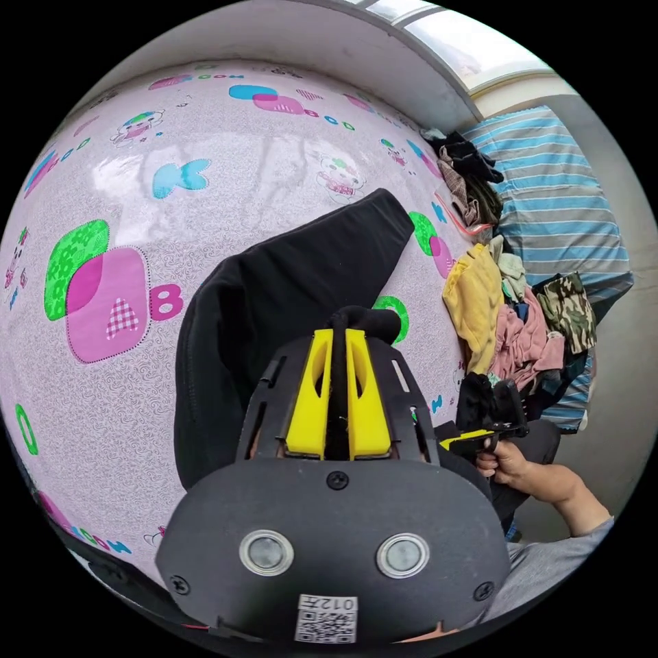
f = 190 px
(1) So how far away from us is the spot at pixel (x=415, y=235) in this picture?
A: 43.1 centimetres
B: 202.5 centimetres
C: 93.4 centimetres
D: 438.8 centimetres
Solution: A
(2) Give an estimate of the distance between the spot at pixel (x=486, y=277) and the spot at pixel (x=369, y=391).
A: 72.6 centimetres
B: 51.2 centimetres
C: 36.2 centimetres
D: 25.5 centimetres
Solution: A
(3) Ranking the spot at pixel (x=338, y=181) and the spot at pixel (x=486, y=277) by distance from the camera, which comes out farther?
A: the spot at pixel (x=338, y=181)
B: the spot at pixel (x=486, y=277)
Solution: B
(4) In this picture, how far from the camera is the spot at pixel (x=220, y=238)?
A: 19.6 centimetres
B: 9.6 centimetres
Solution: A
(5) Quick check: how far is the spot at pixel (x=446, y=175) from the spot at pixel (x=338, y=181)?
A: 79.3 centimetres
B: 51.1 centimetres
Solution: A
